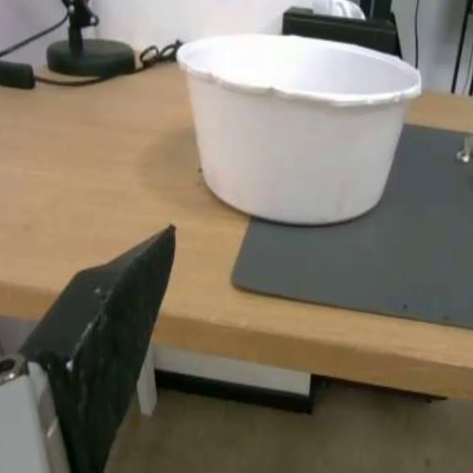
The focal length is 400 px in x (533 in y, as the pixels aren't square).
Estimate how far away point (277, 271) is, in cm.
30.5
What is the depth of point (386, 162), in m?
0.358
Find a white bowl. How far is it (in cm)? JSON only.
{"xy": [299, 114], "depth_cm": 30.4}
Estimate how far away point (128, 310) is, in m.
0.099
